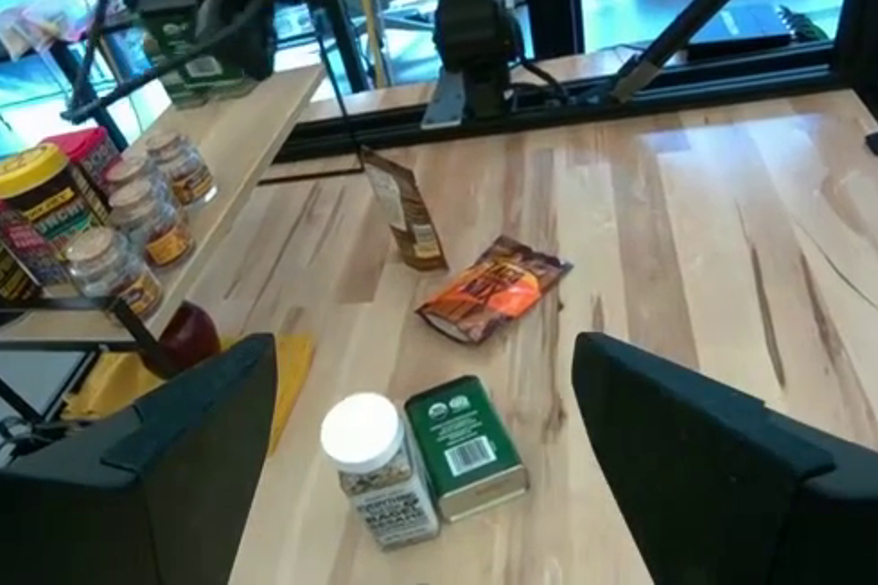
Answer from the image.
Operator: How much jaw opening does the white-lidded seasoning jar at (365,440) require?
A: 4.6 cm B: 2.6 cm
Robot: A
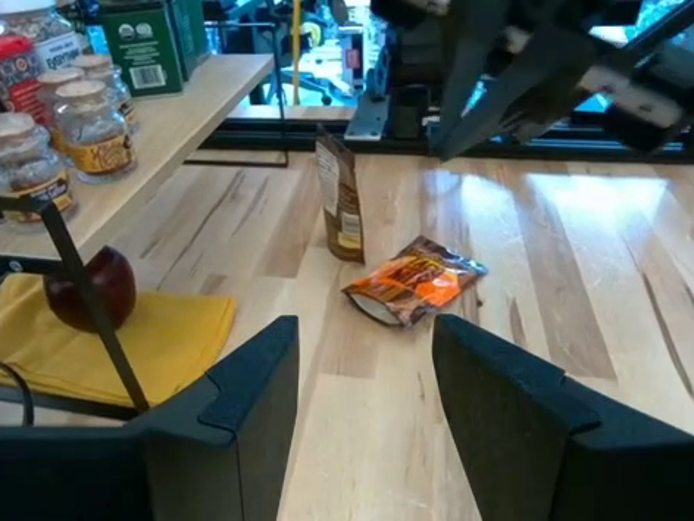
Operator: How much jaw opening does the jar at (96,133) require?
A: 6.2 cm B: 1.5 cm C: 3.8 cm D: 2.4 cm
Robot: C
